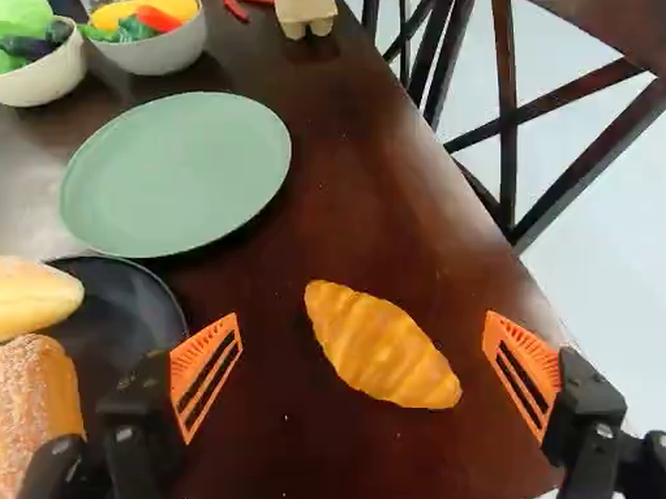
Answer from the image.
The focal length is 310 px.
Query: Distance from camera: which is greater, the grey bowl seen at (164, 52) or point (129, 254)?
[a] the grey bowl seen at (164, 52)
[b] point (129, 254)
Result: [a]
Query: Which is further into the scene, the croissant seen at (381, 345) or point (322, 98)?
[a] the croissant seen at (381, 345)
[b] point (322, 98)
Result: [b]
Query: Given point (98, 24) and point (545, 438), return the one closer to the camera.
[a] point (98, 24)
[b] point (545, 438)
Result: [b]
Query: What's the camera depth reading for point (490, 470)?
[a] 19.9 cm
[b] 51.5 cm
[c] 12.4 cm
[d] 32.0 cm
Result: [a]
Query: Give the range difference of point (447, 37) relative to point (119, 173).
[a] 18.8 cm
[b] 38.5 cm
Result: [a]
